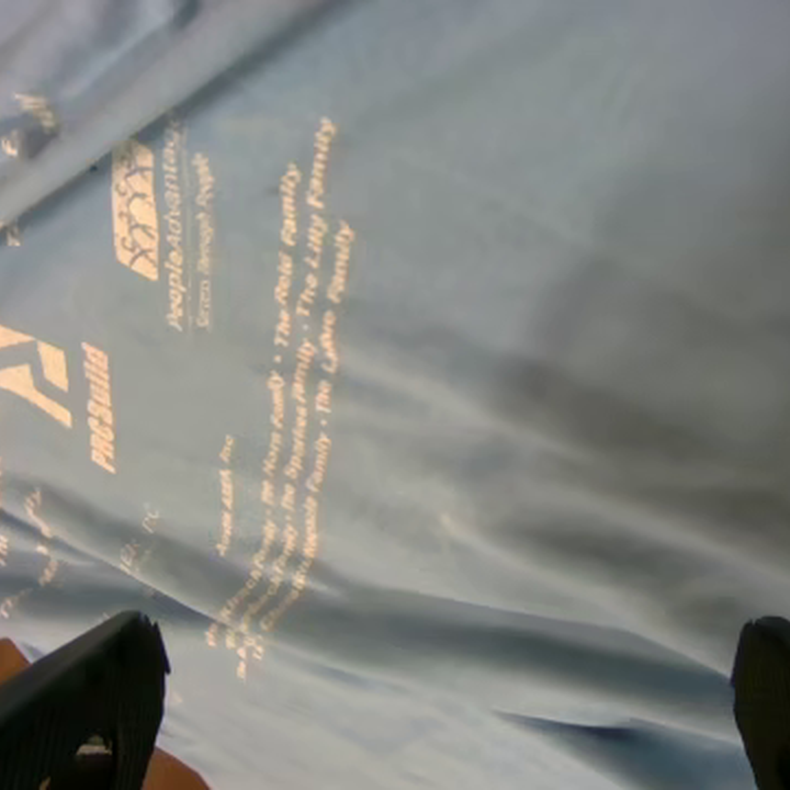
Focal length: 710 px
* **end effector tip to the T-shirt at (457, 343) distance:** 9.0cm
